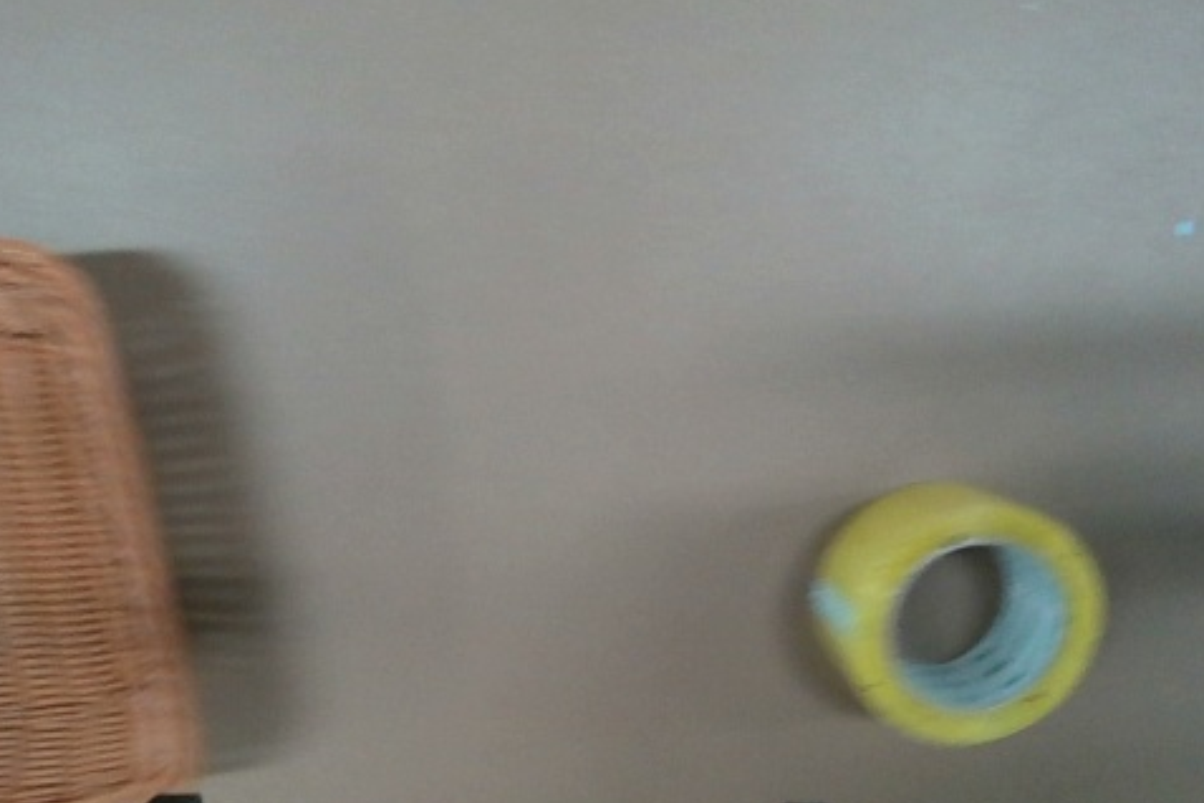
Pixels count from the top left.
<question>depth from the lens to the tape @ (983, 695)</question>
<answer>43.6 centimeters</answer>
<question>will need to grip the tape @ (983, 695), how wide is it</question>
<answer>12.0 centimeters</answer>
